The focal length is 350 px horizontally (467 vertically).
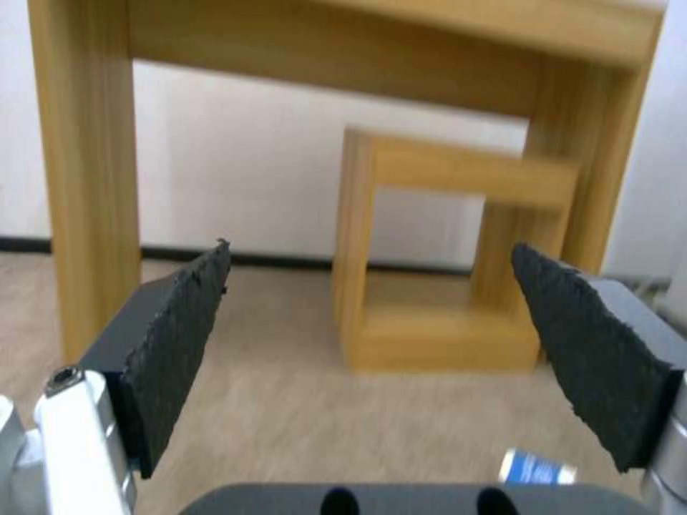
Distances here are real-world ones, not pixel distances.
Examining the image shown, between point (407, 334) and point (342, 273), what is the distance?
24.6cm

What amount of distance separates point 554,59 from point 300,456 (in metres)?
1.14

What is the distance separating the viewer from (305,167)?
4.474ft

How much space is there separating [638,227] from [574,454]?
4.432 ft

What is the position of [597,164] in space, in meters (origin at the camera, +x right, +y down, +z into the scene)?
(0.683, -0.184, 0.918)

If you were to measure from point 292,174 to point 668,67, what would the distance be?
5.568ft

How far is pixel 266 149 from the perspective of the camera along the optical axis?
4.353ft

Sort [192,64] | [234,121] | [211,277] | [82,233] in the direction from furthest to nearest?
[234,121] > [192,64] > [82,233] > [211,277]

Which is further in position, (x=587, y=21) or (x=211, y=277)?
(x=587, y=21)

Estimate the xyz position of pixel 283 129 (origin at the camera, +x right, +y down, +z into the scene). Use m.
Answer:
(-0.230, -0.363, 1.324)

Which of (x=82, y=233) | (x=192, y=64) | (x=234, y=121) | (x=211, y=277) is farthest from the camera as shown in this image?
(x=234, y=121)

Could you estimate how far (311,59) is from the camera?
1016 millimetres

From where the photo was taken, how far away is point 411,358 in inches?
36.81

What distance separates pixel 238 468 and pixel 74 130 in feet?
2.03

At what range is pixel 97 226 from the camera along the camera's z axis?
82.8 centimetres

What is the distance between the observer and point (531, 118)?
3.835ft

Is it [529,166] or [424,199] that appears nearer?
[529,166]

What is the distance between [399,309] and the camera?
1035mm

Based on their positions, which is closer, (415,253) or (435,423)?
(435,423)

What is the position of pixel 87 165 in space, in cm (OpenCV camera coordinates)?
(-57.4, -15.3, 77.2)

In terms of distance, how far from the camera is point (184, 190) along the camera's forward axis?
51.61 inches

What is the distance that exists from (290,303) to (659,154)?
177.2cm

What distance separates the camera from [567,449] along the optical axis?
0.77 metres
